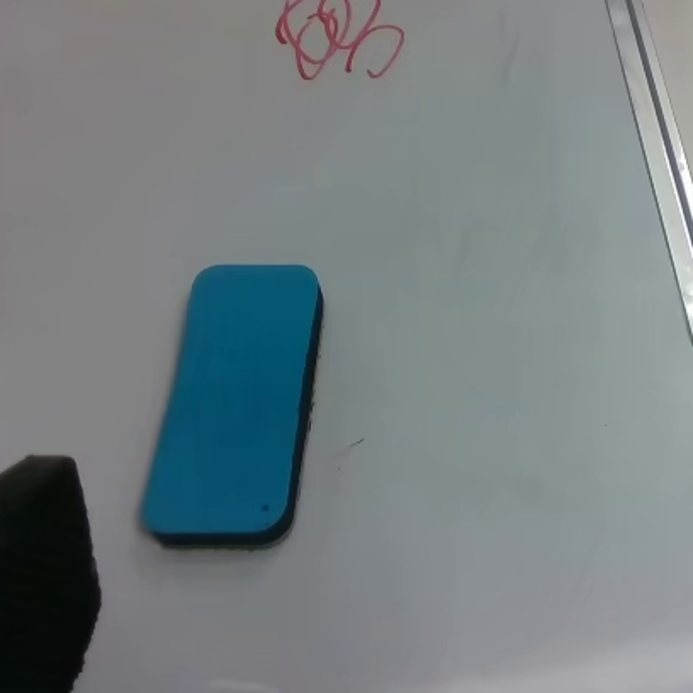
Side to side, the width of the eraser is about 2.3 inches.
From where the picture was taken, the eraser is about 16.0 inches away.
Seen from the camera, the notes lies at a depth of 22.6 inches.
